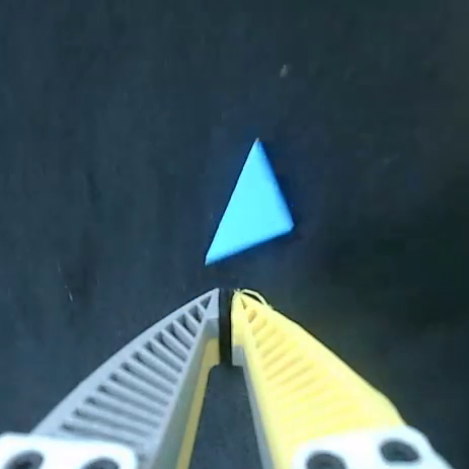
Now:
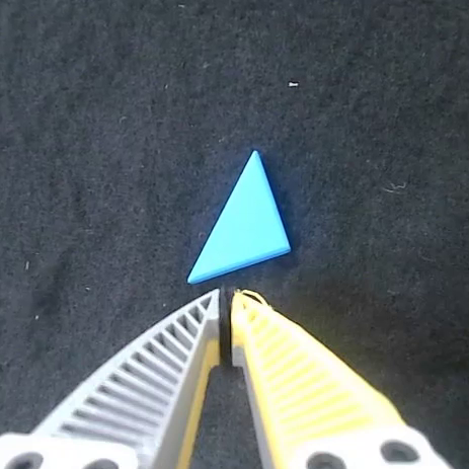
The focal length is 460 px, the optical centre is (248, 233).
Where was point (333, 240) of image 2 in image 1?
[334, 212]
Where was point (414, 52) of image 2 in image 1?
[400, 27]
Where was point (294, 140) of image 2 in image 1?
[292, 121]
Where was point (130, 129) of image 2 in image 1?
[137, 120]
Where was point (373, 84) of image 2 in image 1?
[363, 62]
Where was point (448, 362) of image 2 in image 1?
[442, 313]
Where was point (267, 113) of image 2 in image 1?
[265, 97]
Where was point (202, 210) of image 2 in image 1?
[212, 193]
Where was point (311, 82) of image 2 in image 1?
[304, 64]
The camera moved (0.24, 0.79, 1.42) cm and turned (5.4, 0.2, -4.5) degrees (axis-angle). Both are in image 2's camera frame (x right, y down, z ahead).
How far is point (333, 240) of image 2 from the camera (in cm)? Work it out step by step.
Match in image 1: (334, 212)
Lens distortion: small
With the camera's turn undone = (334, 212) rotated by (-5.4, -0.2, 4.5) degrees = (332, 262)
Disparity in y = 262 − 240 = 22 px
Pixels from centre = 262 − 233 = 29 px
Depth = (focal length × move down − pixels from centre × move ahead) ÷ disparity = (460 × 0.79 − 29 × 1.42) ÷ 22 = (363.4 − 41.18) ÷ 22 = 322.22 ÷ 22 = 14.6 cm
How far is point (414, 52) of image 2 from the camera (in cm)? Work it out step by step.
Match in image 1: (400, 27)
Lens distortion: small
With the camera's turn undone = (400, 27) rotated by (-5.4, -0.2, 4.5) degrees = (406, 89)
Disparity in y = 89 − 52 = 37 px
Pixels from centre = 89 − 233 = -144 px
Depth = (focal length × move down − pixels from centre × move ahead) ÷ disparity = (460 × 0.79 − (-144) × 1.42) ÷ 37 = (363.4 − (-204.48)) ÷ 37 = 567.88 ÷ 37 = 15.3 cm
